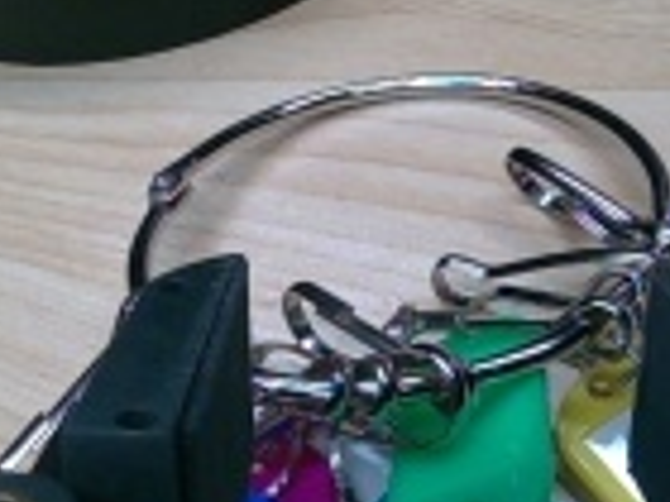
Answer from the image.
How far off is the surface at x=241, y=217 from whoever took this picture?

about 189 millimeters

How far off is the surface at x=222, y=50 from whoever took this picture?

about 223 millimeters

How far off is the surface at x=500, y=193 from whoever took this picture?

about 180 millimeters

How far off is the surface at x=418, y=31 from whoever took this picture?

about 215 millimeters

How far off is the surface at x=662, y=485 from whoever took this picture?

about 91 millimeters

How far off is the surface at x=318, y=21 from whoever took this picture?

about 223 millimeters

